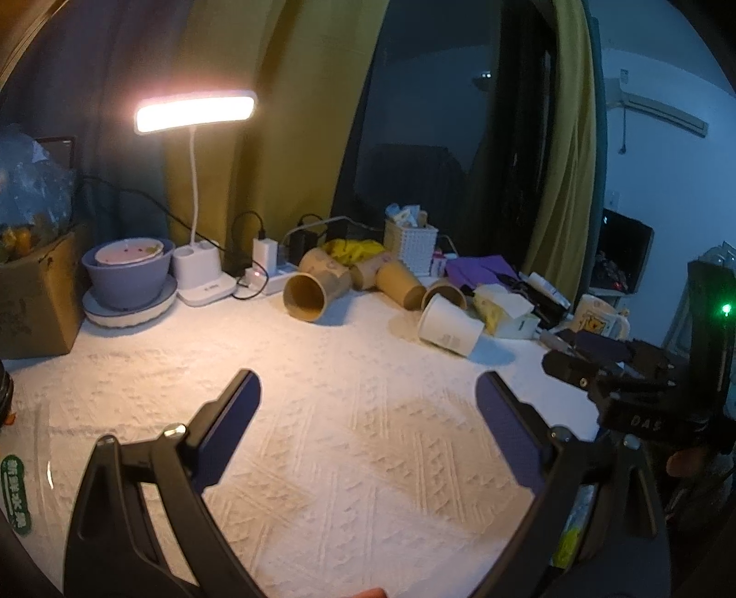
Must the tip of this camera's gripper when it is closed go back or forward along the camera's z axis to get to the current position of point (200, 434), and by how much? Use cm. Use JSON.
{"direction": "back", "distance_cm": 6.2}

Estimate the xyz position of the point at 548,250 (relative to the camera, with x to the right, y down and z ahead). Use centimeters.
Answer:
(78.2, -20.6, 102.0)

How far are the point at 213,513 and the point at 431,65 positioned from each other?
105.8 centimetres

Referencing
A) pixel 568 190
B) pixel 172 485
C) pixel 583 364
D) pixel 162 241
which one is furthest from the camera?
pixel 568 190

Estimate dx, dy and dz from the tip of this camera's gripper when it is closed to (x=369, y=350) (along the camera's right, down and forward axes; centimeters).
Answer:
(0.5, 3.6, 24.9)

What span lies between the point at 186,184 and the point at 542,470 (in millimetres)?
517

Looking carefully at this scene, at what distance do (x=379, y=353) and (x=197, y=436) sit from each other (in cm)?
31.8

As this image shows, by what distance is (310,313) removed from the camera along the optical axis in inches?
17.07

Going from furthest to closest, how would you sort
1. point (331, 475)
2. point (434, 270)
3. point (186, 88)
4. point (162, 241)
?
point (434, 270) > point (162, 241) > point (186, 88) > point (331, 475)

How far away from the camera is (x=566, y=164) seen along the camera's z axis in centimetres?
87.0

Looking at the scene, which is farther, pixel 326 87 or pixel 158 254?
pixel 326 87

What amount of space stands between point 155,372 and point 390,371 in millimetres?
285

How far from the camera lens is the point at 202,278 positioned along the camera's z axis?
42.8 centimetres

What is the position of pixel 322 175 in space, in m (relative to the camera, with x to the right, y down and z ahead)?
(-0.089, -0.248, 0.529)

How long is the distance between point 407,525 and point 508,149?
4.356 feet

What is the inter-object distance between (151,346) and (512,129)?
4.644 feet

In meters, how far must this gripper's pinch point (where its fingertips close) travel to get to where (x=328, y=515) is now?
0.137

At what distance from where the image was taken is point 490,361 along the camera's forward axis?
1.255 feet

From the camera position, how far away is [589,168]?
84.9 centimetres

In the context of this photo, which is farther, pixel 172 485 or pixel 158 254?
pixel 158 254

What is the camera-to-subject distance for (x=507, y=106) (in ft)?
3.109

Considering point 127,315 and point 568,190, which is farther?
point 568,190

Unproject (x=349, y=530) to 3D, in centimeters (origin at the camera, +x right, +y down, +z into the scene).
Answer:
(-1.2, 17.1, 15.5)

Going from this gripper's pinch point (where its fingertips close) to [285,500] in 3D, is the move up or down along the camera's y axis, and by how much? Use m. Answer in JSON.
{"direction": "down", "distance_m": 0.121}

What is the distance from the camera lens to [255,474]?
0.606ft

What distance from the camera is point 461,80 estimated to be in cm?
75.2

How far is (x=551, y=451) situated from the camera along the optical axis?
6.0 cm
